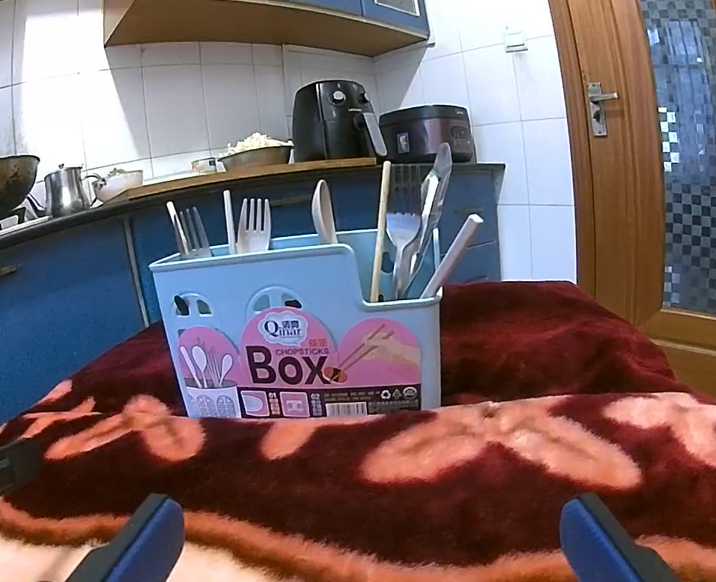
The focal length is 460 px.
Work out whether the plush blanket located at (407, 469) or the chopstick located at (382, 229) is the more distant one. The chopstick
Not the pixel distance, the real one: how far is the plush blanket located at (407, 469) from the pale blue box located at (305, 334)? 0.103 metres
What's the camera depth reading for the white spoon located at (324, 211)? 0.303 metres
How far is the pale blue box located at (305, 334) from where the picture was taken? 0.274 metres
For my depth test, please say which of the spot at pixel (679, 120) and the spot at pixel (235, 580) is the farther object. The spot at pixel (679, 120)
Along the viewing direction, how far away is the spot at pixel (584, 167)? 1.316 metres
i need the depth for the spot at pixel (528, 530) 0.156 metres
